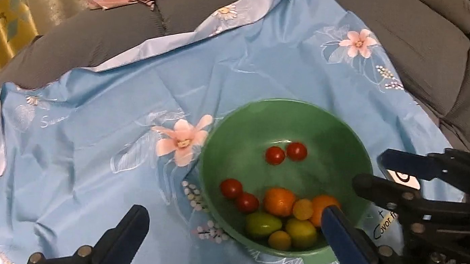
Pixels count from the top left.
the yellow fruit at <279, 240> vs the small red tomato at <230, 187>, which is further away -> the small red tomato
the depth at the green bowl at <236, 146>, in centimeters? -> 29.0 cm
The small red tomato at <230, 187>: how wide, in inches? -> 1.1 in
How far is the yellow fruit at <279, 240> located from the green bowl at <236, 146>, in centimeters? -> 14.1 cm
